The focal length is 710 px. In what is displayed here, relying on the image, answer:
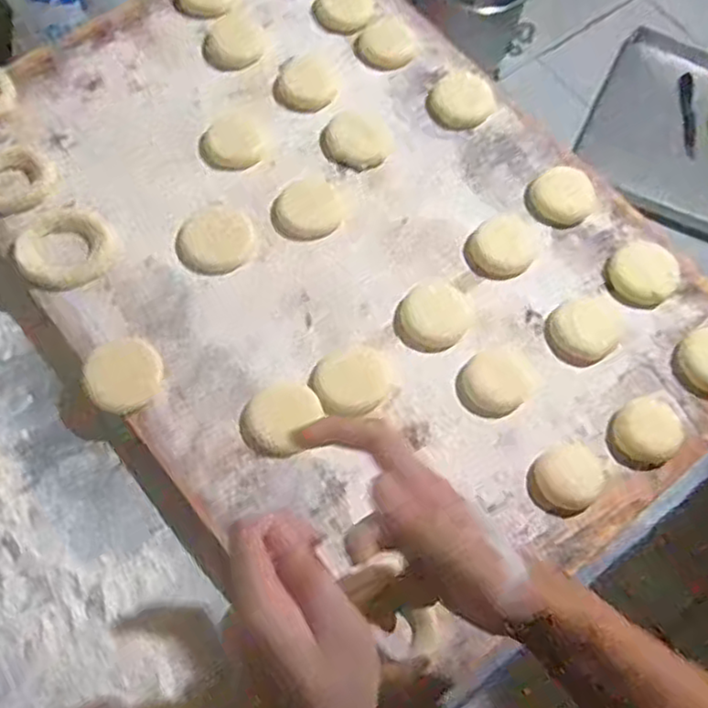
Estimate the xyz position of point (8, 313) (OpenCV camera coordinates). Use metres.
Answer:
(-0.275, -0.032, 0.559)

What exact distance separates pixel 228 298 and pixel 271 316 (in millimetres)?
37

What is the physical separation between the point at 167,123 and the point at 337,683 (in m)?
0.48

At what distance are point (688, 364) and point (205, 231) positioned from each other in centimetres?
38.6

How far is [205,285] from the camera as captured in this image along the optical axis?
0.55 meters

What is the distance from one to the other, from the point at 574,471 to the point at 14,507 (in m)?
0.40

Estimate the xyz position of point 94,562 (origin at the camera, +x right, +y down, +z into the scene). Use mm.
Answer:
(-183, 147, 489)

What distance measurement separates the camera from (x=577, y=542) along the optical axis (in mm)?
494

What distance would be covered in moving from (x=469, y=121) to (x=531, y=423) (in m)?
0.28

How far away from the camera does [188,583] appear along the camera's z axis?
482 millimetres

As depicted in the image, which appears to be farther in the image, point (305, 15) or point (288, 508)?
point (305, 15)

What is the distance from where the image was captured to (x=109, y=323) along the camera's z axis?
53.2cm

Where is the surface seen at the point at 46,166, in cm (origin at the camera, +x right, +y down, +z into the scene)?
(-25.4, -15.4, 58.7)

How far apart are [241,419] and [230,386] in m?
0.03

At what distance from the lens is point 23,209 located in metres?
0.57

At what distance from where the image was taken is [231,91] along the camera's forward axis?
633mm

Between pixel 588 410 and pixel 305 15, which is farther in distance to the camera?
pixel 305 15

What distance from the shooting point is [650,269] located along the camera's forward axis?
1.908 ft

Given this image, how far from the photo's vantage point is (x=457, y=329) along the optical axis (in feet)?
1.75

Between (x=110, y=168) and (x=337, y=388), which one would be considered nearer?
(x=337, y=388)

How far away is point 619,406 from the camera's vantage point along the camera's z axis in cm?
53.2

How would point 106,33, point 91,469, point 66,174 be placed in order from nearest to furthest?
point 91,469 < point 66,174 < point 106,33

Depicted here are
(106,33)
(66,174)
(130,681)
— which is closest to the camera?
(130,681)
